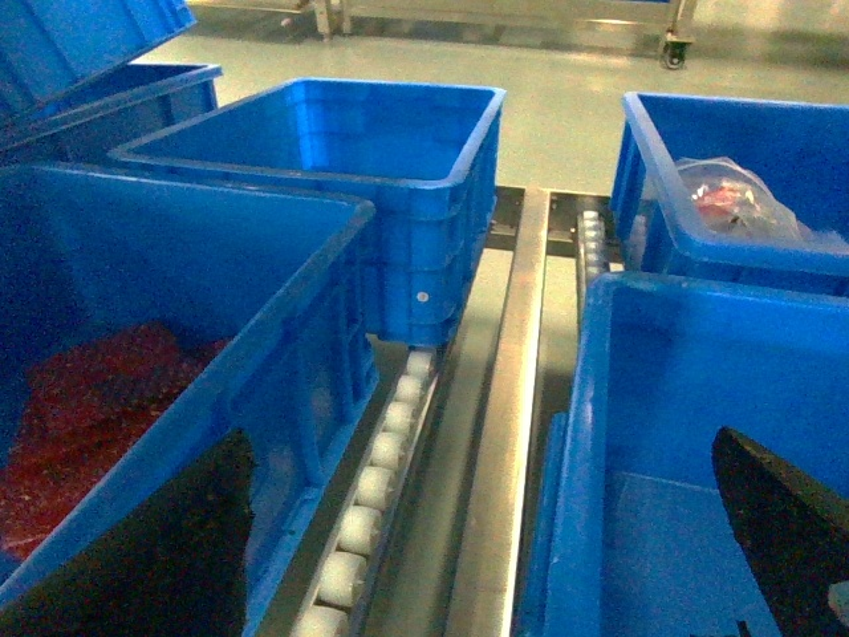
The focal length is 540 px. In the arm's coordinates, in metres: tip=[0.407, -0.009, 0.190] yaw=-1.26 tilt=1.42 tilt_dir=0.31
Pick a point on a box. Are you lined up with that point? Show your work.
Box: at (584, 438)
Where the gripper would land if lowered vertically: below the picture
Gap right in the picture ≈ 0.049 m
Gap up in the picture ≈ 0.075 m
Picture right, in the arm's axes = (cos(yaw), sin(yaw)) = (cos(-1.26), sin(-1.26)) = (0.306, -0.952)
Picture up, in the arm's axes = (-sin(yaw), cos(yaw)) = (0.952, 0.306)
Move = gap right × picture right + gap up × picture up = 0.049 × (0.306, -0.952) + 0.075 × (0.952, 0.306) = (0.086, -0.024) m
Target = tip + move = (0.407, -0.009) + (0.086, -0.024) = (0.493, -0.033) m
Length of the move = √(0.086² + (-0.024)²) = 0.089 m
Lined up (within 0.02 m)? 0.089 ≥ 0.02, so no
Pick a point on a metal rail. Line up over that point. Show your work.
Metal rail: at (499, 438)
Where the gripper would land if lowered vertically: below the picture
Gap right in the picture ≈ 0.037 m
Gap up in the picture ≈ 0.202 m
Picture right, in the arm's axes = (cos(yaw), sin(yaw)) = (cos(-1.26), sin(-1.26)) = (0.306, -0.952)
Picture up, in the arm's axes = (-sin(yaw), cos(yaw)) = (0.952, 0.306)
Move = gap right × picture right + gap up × picture up = 0.037 × (0.306, -0.952) + 0.202 × (0.952, 0.306) = (0.204, 0.027) m
Target = tip + move = (0.407, -0.009) + (0.204, 0.027) = (0.611, 0.018) m
Length of the move = √(0.204² + 0.027²) = 0.206 m
Lined up already (within 0.02 m)? 0.206 ≥ 0.02, so no
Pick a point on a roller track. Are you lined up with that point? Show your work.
Roller track: at (377, 466)
Where the gripper would land if lowered vertically: below the picture
Gap right in the picture ≈ -0.058 m
Gap up in the picture ≈ 0.197 m
Picture right, in the arm's axes = (cos(yaw), sin(yaw)) = (cos(-1.26), sin(-1.26)) = (0.306, -0.952)
Picture up, in the arm's axes = (-sin(yaw), cos(yaw)) = (0.952, 0.306)
Move = gap right × picture right + gap up × picture up = -0.058 × (0.306, -0.952) + 0.197 × (0.952, 0.306) = (0.170, 0.115) m
Target = tip + move = (0.407, -0.009) + (0.170, 0.115) = (0.577, 0.106) m
Length of the move = √(0.170² + 0.115²) = 0.205 m
Lined up (within 0.02 m)? 0.205 ≥ 0.02, so no
